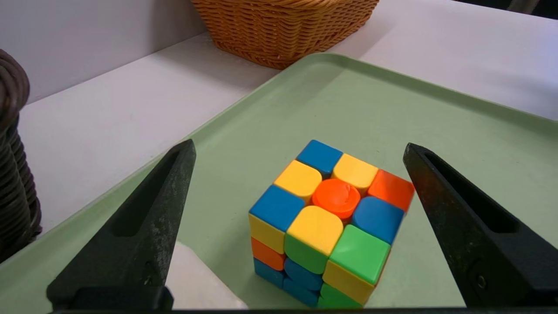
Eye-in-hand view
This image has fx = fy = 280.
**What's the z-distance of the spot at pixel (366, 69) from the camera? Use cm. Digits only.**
30.8

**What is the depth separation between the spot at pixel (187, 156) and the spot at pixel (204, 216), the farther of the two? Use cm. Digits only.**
6.6

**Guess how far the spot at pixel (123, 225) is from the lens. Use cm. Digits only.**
7.7

